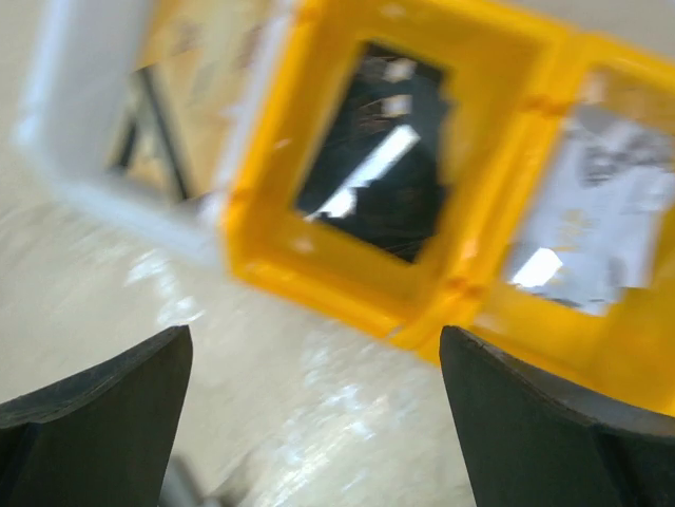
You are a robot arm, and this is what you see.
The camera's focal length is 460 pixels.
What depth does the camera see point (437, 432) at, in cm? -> 31.5
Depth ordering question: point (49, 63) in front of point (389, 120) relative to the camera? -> Yep.
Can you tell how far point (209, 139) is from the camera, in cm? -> 28.9
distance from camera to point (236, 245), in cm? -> 24.4
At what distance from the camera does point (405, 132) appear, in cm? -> 27.5
